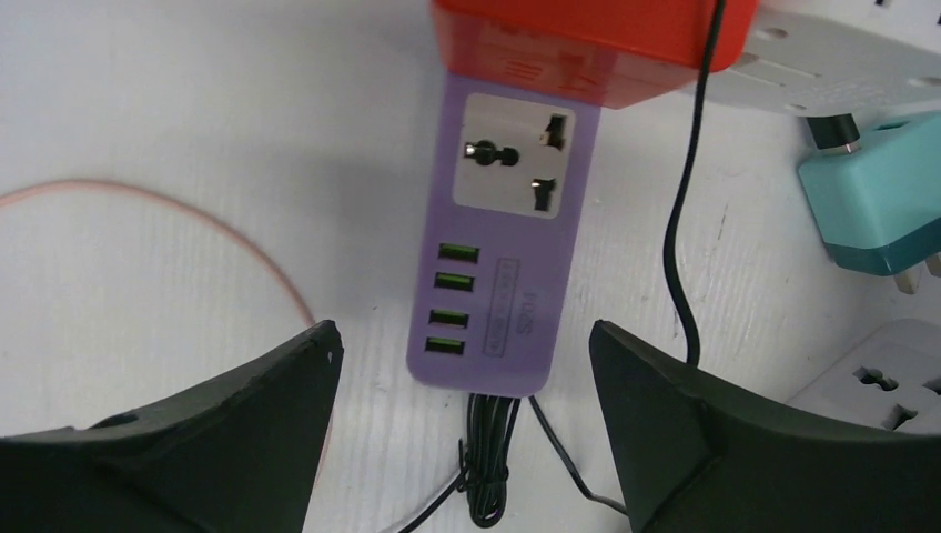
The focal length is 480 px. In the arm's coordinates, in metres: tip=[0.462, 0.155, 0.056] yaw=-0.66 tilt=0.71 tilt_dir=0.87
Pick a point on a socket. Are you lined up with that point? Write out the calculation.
Socket: at (504, 208)
Spot straight below the gripper: (466, 322)
Offset right in the image ≈ 0.011 m
Offset up in the image ≈ 0.036 m
Image right, in the arm's axes = (cos(yaw), sin(yaw)) = (cos(-0.66), sin(-0.66)) = (0.790, -0.613)
Image up, in the arm's axes = (-sin(yaw), cos(yaw)) = (0.613, 0.790)
Move = offset right * image right + offset up * image up = 0.011 * (0.790, -0.613) + 0.036 * (0.613, 0.790) = (0.031, 0.022) m
Goal = tip + move = (0.462, 0.155) + (0.031, 0.022) = (0.493, 0.177) m
Distance to move = sqrt(0.031^2 + 0.022^2) = 0.038 m
Lined up (within 0.02 m)? 0.038 >= 0.02, so no
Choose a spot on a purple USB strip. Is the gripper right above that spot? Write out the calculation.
Purple USB strip: at (511, 305)
Spot straight below the gripper: (466, 322)
Offset right in the image ≈ 0.014 m
Offset up in the image ≈ 0.005 m
Image right, in the arm's axes = (cos(yaw), sin(yaw)) = (cos(-0.66), sin(-0.66)) = (0.790, -0.613)
Image up, in the arm's axes = (-sin(yaw), cos(yaw)) = (0.613, 0.790)
Move = offset right * image right + offset up * image up = 0.014 * (0.790, -0.613) + 0.005 * (0.613, 0.790) = (0.014, -0.005) m
Goal = tip + move = (0.462, 0.155) + (0.014, -0.005) = (0.476, 0.150) m
Distance to move = sqrt(0.014^2 + (-0.005)^2) = 0.015 m
Lined up (within 0.02 m)? 0.015 < 0.02, so yes
